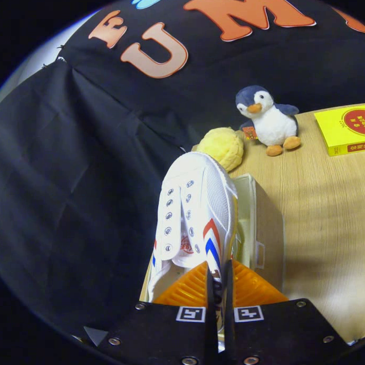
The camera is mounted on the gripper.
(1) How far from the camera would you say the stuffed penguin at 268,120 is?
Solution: About 37.5 centimetres from the camera.
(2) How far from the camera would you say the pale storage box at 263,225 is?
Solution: About 20.4 centimetres from the camera.
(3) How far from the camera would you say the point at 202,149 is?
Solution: About 49.0 centimetres from the camera.
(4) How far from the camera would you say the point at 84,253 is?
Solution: About 72.0 centimetres from the camera.
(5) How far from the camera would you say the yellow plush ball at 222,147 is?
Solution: About 45.9 centimetres from the camera.
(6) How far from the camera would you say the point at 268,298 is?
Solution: About 6.8 centimetres from the camera.
